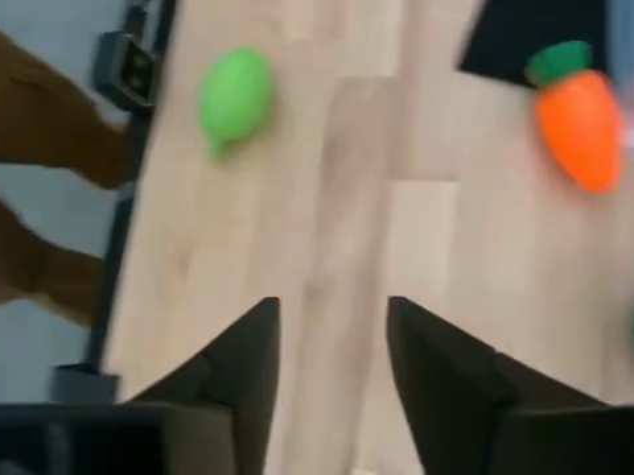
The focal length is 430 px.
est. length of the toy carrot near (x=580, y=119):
4 inches.
